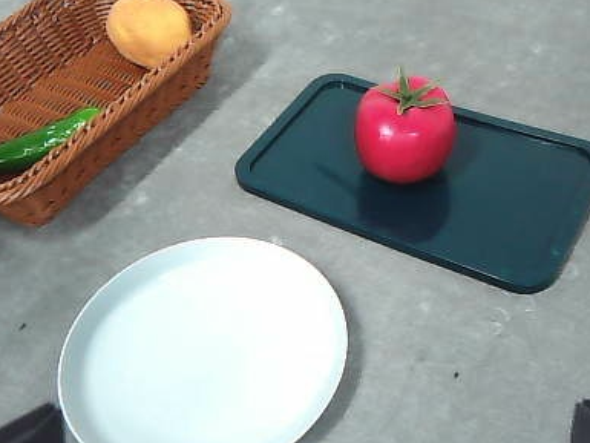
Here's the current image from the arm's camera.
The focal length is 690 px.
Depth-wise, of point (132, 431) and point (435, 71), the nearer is point (132, 431).
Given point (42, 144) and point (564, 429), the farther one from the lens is point (42, 144).
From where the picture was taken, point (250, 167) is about 57.2 cm away.
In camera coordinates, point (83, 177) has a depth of 56.8 cm.
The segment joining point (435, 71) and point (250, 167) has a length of 20.5 cm.
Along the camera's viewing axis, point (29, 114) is 64.8 cm out.
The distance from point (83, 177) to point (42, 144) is 4.1 cm.
